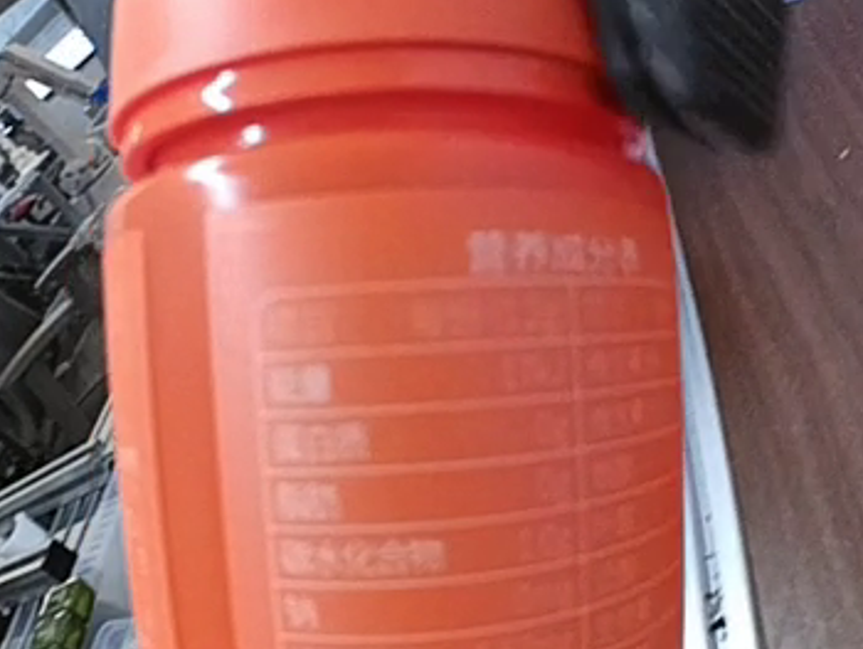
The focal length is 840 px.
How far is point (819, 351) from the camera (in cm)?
32.6
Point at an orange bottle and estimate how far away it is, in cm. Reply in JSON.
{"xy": [395, 297], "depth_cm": 5.3}
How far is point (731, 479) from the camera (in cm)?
31.4
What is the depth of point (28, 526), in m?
0.677
